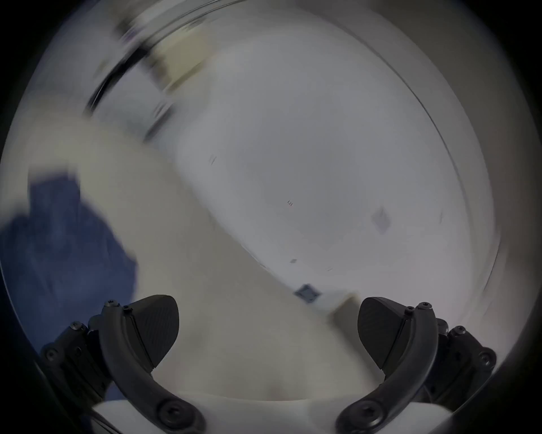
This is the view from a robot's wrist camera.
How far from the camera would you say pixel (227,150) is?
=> 1.095 meters.
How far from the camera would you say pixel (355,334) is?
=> 0.780 meters.
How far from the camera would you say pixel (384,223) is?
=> 1.188 meters.
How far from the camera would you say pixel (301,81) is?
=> 1.029 meters.
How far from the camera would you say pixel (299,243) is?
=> 1.181 meters.
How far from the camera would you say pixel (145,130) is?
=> 0.899 meters.
